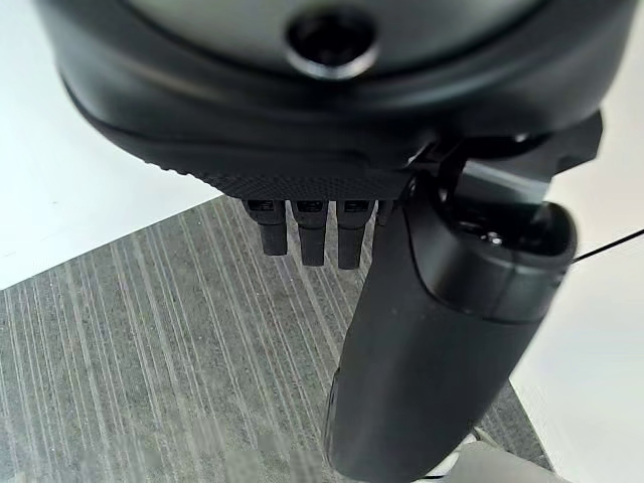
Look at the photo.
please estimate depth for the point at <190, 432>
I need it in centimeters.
Close to 53.8 centimeters.
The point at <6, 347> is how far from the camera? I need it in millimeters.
I'd say 587 millimeters.
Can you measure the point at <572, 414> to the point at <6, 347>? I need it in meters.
Roughly 0.970 meters.
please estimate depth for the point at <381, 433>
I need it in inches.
The point at <381, 433> sits about 2.9 inches away.
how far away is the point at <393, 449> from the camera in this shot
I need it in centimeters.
Roughly 7.5 centimeters from the viewpoint.
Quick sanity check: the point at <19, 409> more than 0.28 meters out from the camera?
yep
